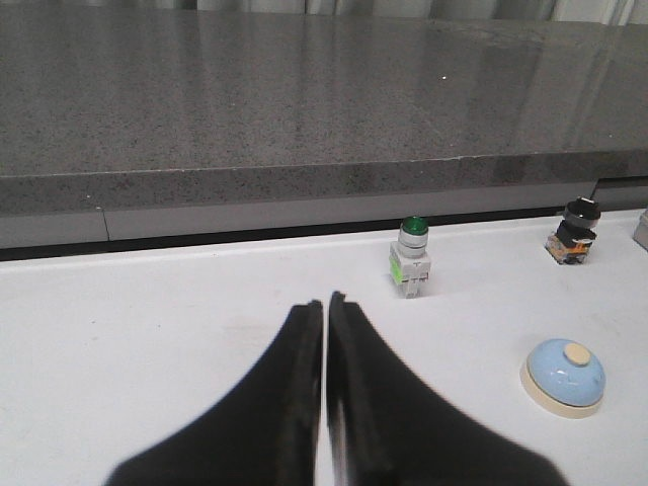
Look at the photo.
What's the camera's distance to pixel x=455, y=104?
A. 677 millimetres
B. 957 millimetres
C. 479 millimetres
A.
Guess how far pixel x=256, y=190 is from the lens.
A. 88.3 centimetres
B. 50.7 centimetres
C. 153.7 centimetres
B.
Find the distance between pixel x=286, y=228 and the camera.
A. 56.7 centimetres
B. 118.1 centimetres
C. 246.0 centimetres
A.
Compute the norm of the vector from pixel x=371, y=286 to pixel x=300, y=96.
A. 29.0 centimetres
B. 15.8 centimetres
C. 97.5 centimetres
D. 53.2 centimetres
A.
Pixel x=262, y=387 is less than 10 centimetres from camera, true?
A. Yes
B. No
A.
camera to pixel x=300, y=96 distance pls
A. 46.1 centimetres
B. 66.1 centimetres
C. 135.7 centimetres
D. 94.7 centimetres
B.
